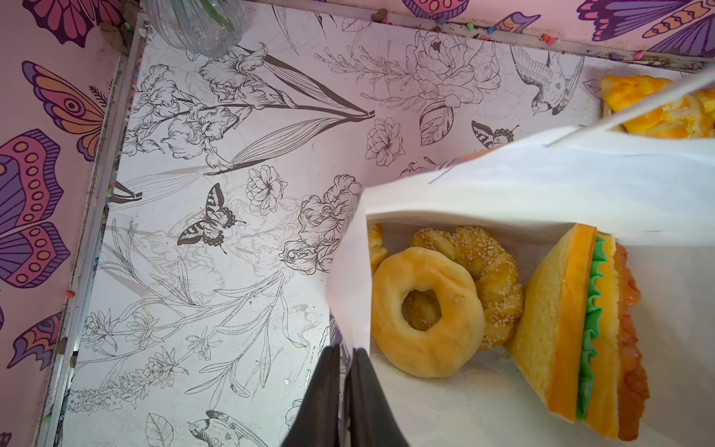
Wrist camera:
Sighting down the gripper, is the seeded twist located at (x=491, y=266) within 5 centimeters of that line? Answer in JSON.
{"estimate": false}
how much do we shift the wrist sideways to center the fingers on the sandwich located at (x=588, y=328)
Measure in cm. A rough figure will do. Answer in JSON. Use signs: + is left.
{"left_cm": -14}
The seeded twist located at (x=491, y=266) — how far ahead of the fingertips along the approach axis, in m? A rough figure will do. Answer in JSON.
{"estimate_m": 0.09}
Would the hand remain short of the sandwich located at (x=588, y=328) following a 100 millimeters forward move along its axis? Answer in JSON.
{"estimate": false}
